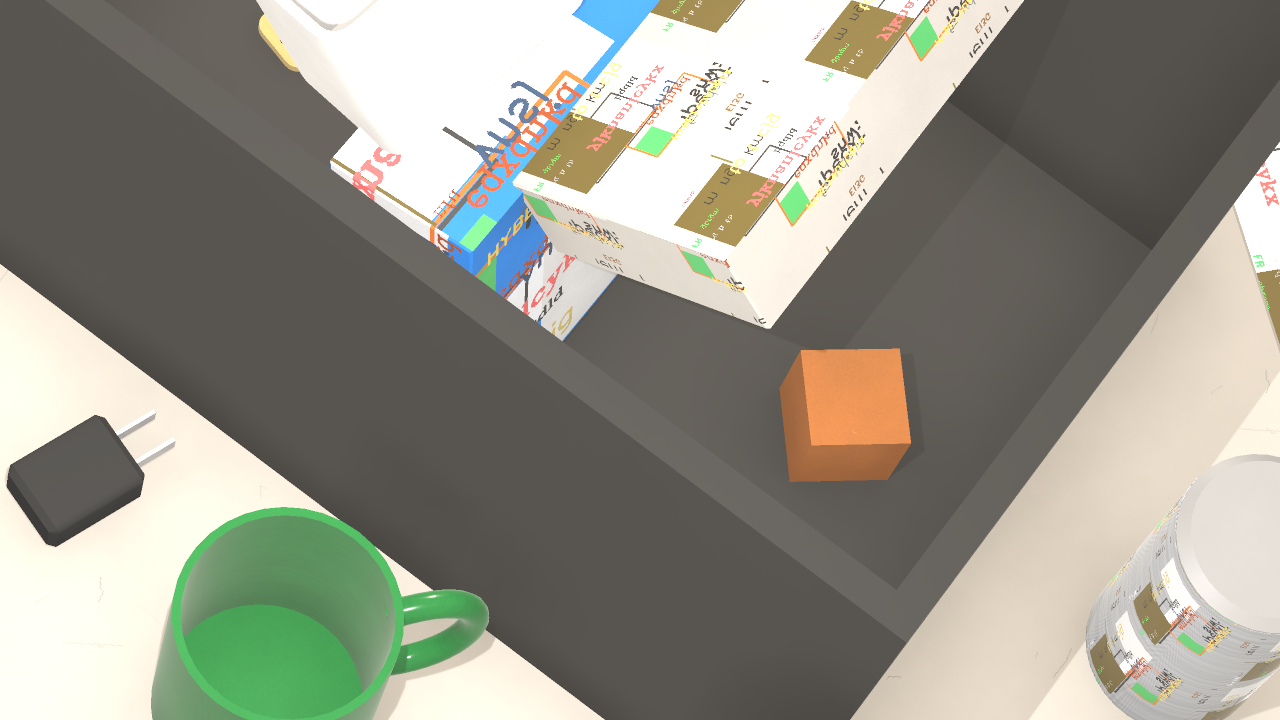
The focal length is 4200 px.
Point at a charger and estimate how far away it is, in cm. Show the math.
Position in the image: (80, 477)
Edge pixels: (70, 429), (118, 509)
Size in the image = sqrt((118 - 70)**2 + (509 - 429)**2) = 93 px
Real size ~ 3.3 cm
Distance = focal length * real size / size in the image = 4200 * 3.3 / 93 = 149.0 cm
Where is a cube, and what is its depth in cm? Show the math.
Position in the image: (844, 415)
Edge pixels: (843, 349), (847, 480)
Size in the image = sqrt((847 - 843)**2 + (480 - 349)**2) = 131 px
Real size ~ 5.0 cm
Distance = focal length * real size / size in the image = 4200 * 5.0 / 131 = 160.3 cm
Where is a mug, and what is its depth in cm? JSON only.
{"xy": [296, 624], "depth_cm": 150.0}
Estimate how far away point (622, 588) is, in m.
1.410
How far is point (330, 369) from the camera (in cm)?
142.2
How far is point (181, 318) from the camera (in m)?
1.469
